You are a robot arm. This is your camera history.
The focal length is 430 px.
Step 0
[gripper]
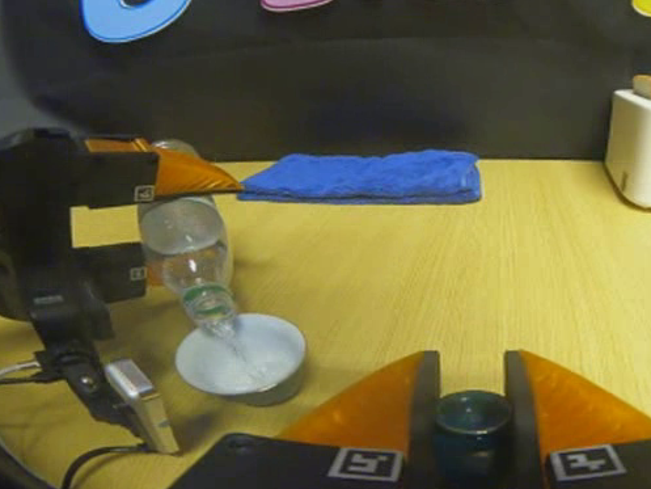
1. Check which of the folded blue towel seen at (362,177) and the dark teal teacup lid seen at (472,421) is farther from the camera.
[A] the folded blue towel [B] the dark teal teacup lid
A
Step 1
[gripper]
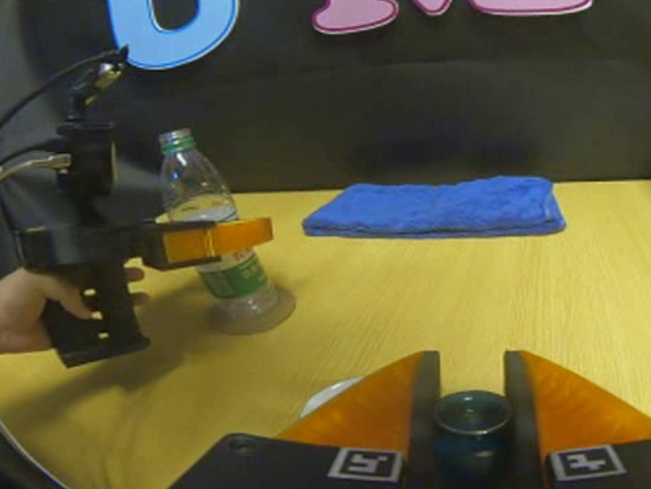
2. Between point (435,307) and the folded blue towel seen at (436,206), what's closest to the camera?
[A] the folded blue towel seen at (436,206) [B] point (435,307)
B
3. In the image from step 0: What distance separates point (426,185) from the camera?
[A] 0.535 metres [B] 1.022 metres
A
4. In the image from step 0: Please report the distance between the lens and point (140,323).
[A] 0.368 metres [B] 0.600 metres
A
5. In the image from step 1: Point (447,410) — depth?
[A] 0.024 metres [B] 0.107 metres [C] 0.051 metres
B
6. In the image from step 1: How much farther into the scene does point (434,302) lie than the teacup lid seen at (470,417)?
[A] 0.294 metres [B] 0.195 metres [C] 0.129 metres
A
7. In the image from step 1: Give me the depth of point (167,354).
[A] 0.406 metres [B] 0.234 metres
A
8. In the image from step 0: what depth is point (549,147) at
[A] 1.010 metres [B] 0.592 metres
B
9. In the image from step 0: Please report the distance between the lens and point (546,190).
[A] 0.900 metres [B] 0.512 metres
B
